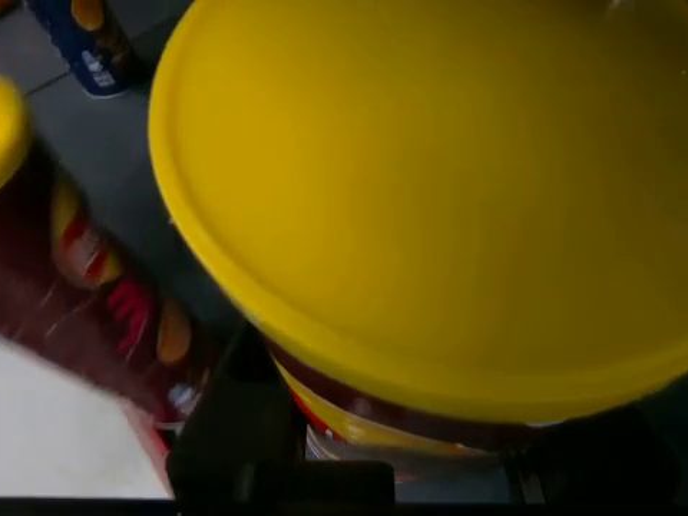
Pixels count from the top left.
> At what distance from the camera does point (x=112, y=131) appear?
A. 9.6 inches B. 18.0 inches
B
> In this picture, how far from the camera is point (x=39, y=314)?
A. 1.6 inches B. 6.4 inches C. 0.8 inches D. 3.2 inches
B
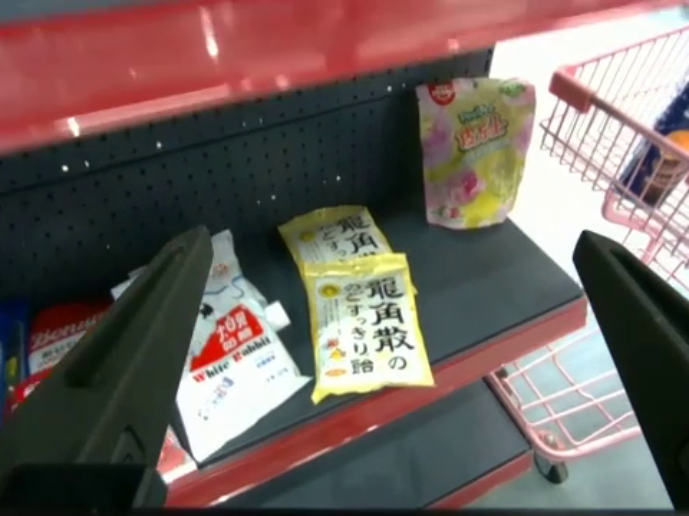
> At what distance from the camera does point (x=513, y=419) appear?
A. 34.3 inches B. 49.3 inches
A
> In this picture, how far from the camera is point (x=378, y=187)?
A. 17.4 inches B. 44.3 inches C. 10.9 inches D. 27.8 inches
D
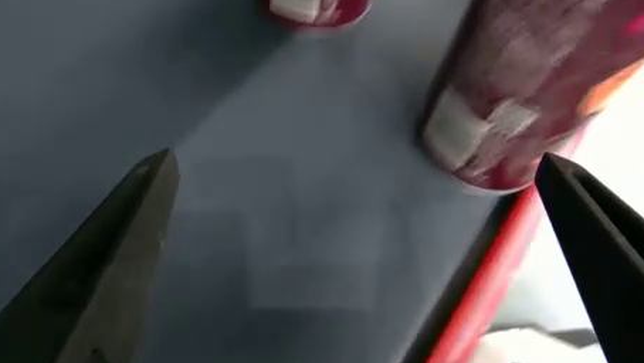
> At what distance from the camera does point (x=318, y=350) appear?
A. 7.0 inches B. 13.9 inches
A
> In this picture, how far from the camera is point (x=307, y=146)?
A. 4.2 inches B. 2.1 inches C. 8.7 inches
C
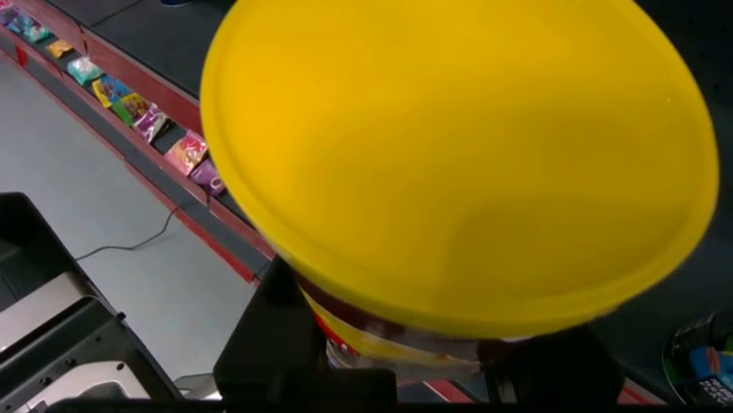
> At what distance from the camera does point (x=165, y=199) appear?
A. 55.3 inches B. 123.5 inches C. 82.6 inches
A
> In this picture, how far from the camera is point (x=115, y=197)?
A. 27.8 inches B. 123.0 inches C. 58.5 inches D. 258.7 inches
C
